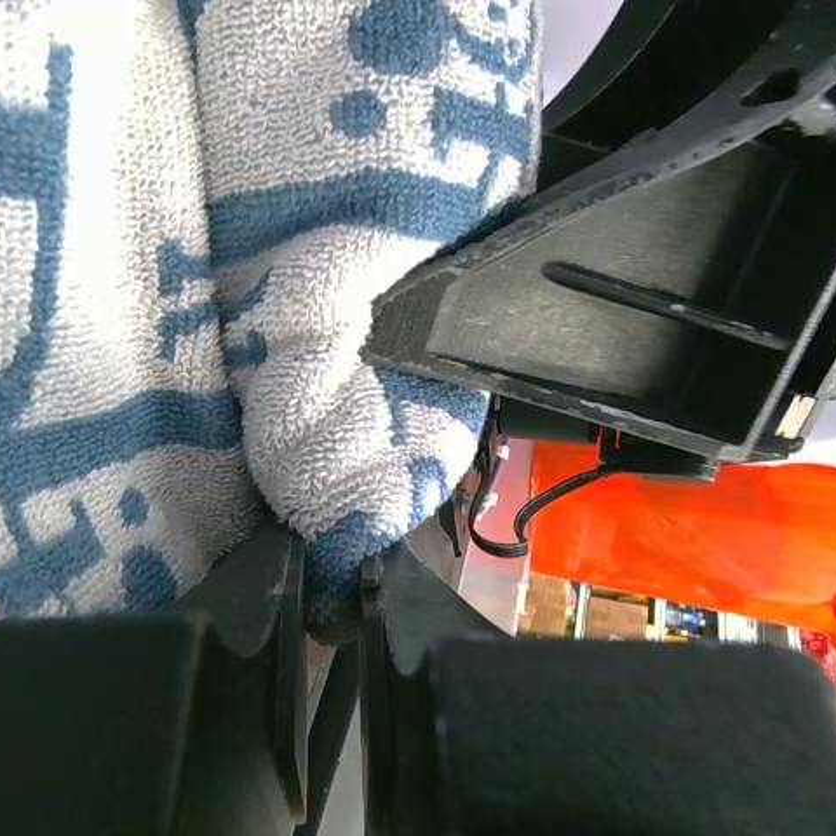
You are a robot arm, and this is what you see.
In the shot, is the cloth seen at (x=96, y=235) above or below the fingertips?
above
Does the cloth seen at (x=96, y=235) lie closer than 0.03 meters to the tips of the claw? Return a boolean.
false
